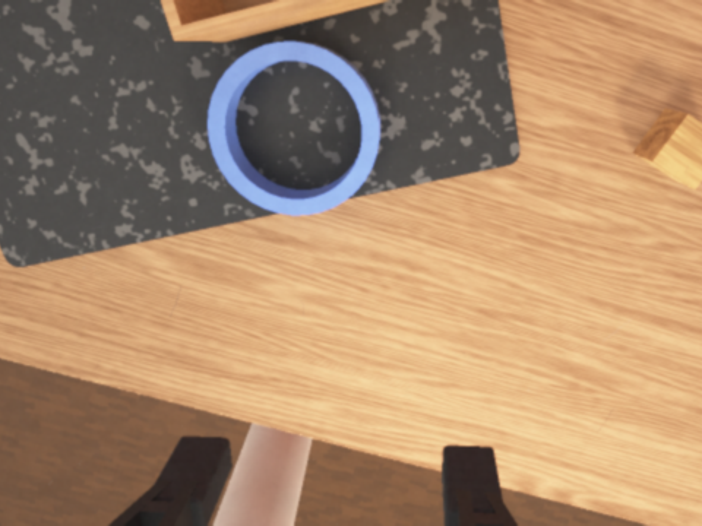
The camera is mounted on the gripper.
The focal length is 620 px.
(1) Give me the depth of the cube near (x=682, y=148). [centimetres]
Solution: 32.8 cm.
(2) Give me the depth of the spot at (x=639, y=434). [centimetres]
Solution: 42.5 cm.
(3) Give me the depth of the spot at (x=585, y=468). [centimetres]
Solution: 43.7 cm.
(4) Give me the depth of the spot at (x=119, y=53). [centimetres]
Solution: 36.1 cm.
(5) Give me the depth of the spot at (x=645, y=456). [centimetres]
Solution: 43.0 cm.
